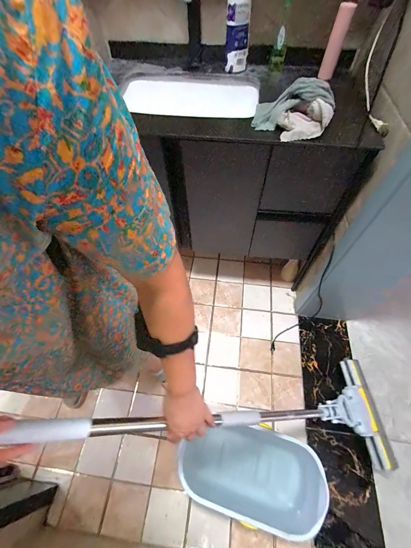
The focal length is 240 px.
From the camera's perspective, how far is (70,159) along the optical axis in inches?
5.78

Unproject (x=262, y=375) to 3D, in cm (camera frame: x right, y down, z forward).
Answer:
(25.4, 45.5, 108.9)

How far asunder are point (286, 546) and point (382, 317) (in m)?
1.039

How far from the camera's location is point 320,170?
73.4 cm

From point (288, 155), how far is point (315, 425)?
39.97 inches

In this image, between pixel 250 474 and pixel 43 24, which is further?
pixel 250 474

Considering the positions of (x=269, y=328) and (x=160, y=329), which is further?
(x=269, y=328)

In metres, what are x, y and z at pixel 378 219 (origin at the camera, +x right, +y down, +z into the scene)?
(0.605, -0.190, 0.850)

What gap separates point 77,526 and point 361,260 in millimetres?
1433

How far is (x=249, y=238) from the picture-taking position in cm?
115.7

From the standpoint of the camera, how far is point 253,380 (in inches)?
42.57

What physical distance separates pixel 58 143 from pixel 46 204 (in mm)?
41

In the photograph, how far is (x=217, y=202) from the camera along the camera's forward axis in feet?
3.407

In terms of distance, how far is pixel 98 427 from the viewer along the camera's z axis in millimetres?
384

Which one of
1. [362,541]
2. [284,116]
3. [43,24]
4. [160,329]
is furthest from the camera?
[362,541]

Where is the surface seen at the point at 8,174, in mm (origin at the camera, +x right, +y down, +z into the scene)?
(-111, -56, 137)

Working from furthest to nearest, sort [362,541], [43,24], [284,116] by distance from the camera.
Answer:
[362,541]
[284,116]
[43,24]

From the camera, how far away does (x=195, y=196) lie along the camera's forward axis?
1.061 m

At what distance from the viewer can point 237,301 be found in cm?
128.1

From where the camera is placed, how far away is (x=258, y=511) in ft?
2.653

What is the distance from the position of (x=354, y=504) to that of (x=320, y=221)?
40.70 inches

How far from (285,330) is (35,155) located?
3.992 feet

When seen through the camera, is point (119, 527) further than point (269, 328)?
No
